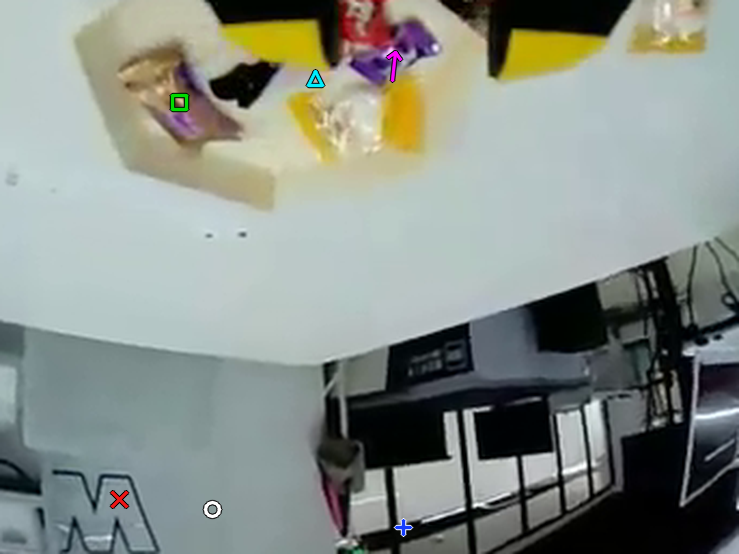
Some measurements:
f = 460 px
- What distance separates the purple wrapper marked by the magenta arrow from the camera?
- Roughly 207 mm from the viewpoint.
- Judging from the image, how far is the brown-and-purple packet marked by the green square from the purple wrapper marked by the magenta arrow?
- The distance is about 118 mm.
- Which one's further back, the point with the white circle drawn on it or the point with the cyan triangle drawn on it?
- The point with the white circle drawn on it sits farther back.
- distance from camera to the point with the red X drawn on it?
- Close to 1905 mm.
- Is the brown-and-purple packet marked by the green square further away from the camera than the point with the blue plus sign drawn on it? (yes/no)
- no
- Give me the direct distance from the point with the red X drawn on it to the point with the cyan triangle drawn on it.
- About 2468 mm, straight-line.
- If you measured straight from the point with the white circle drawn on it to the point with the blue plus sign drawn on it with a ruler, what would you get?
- Just about 1941 mm.
